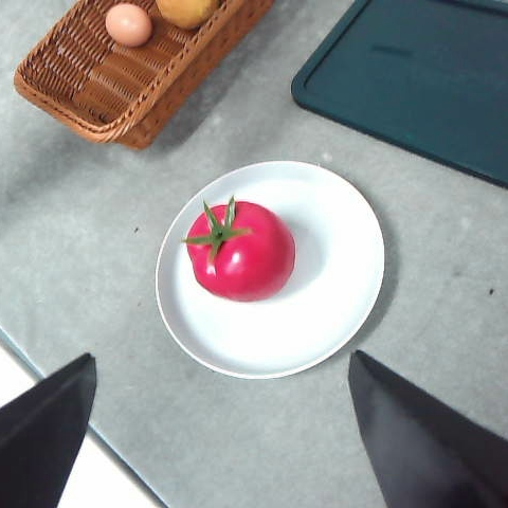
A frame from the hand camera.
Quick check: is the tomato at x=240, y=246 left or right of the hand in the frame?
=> right
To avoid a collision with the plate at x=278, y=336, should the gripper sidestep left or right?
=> left
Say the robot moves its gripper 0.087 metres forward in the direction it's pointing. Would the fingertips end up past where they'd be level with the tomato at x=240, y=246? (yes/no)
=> no
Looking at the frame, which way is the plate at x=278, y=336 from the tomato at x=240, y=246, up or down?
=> down
